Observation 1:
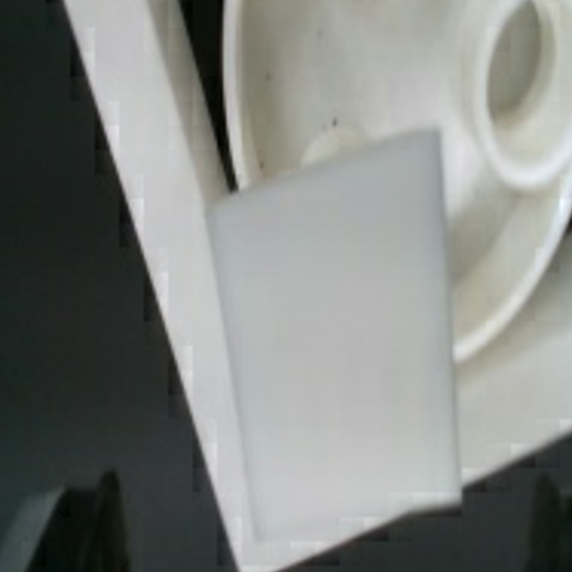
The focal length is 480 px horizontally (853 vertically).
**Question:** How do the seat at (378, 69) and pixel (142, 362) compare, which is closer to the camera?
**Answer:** It looks like the seat at (378, 69) is nearer.

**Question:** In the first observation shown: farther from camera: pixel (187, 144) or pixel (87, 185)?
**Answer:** I'd go with pixel (87, 185).

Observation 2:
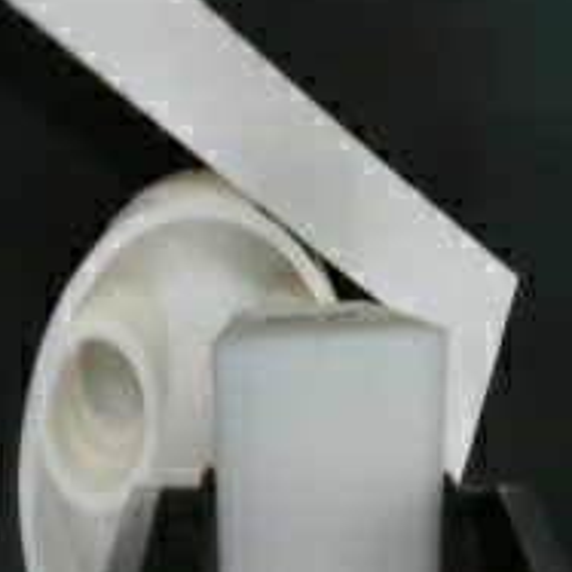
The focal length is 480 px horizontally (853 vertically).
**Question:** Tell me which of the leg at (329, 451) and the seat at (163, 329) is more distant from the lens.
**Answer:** I think the seat.

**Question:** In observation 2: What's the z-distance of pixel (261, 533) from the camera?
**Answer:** Maybe 0.078 metres.

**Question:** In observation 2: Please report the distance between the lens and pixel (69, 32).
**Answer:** Looks like 0.120 metres.

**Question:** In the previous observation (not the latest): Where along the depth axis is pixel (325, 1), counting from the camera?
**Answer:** Somewhere near 0.144 metres.

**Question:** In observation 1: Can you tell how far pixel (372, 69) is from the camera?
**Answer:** Roughly 0.148 metres from the viewpoint.

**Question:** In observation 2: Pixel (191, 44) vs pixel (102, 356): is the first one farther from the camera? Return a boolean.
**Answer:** False

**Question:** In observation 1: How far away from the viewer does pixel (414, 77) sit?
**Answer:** 0.149 metres.

